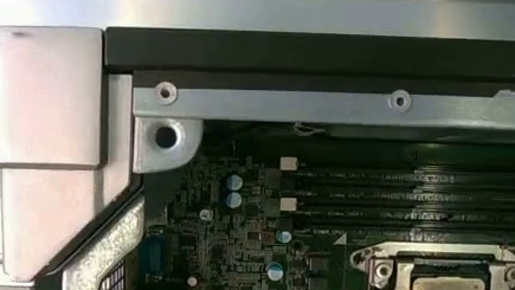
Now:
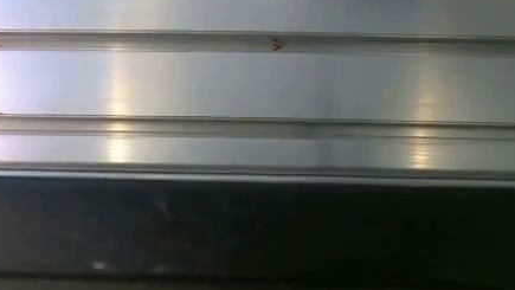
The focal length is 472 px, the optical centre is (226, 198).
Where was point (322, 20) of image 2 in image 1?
out of view
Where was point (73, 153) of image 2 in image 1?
hidden
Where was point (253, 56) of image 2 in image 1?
[398, 3]
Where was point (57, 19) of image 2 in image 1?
out of view
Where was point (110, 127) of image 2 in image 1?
hidden
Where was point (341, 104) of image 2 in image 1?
hidden
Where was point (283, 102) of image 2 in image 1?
hidden
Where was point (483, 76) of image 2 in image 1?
out of view
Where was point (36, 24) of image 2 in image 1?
out of view
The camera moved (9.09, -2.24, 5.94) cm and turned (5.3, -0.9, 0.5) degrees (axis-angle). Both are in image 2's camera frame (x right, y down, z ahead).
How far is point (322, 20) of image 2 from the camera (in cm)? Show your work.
Same point in image 1: out of view, so can't triangulate
Estimated depth ≈ 21.8 cm
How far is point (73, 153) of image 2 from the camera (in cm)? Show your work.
Same point in image 1: hidden, so can't triangulate
Estimated depth ≈ 22.4 cm
